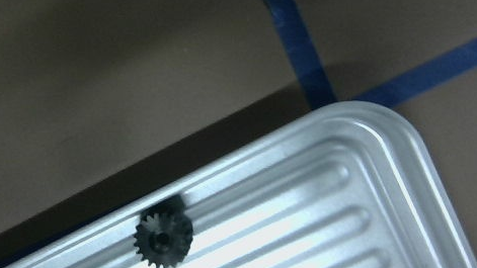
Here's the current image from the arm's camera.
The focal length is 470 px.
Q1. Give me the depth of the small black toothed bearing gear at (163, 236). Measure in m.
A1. Around 0.180 m.

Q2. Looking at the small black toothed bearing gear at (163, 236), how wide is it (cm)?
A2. Around 2.1 cm.

